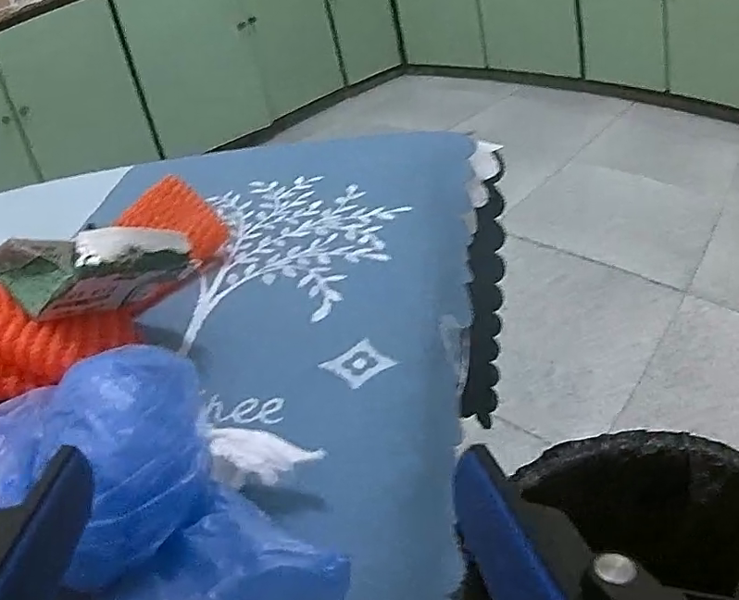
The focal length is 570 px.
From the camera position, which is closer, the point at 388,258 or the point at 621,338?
the point at 388,258

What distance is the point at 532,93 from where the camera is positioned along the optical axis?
2110 millimetres

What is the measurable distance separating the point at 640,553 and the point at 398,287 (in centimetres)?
37.5

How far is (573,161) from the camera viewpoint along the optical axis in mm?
1553

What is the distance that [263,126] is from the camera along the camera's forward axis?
2090 millimetres

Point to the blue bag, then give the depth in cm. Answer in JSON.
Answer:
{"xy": [144, 493], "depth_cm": 14.0}

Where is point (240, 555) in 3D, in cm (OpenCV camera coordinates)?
(-3.3, 6.9, 13.9)

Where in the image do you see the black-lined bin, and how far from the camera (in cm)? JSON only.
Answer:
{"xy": [690, 536], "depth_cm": 41.5}

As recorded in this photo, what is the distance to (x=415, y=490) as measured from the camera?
0.652 ft

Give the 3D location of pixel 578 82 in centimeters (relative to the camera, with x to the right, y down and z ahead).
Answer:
(86.1, -85.4, 205.1)

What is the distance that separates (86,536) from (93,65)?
179.2 cm

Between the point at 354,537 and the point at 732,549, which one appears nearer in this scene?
the point at 354,537

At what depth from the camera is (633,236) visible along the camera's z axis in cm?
119.8

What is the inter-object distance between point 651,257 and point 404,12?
182.3cm

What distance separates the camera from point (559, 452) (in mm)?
436

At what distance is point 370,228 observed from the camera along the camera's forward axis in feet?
1.138

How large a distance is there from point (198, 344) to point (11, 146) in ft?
5.157

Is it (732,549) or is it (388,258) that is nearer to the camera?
(388,258)

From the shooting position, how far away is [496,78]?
2308 mm
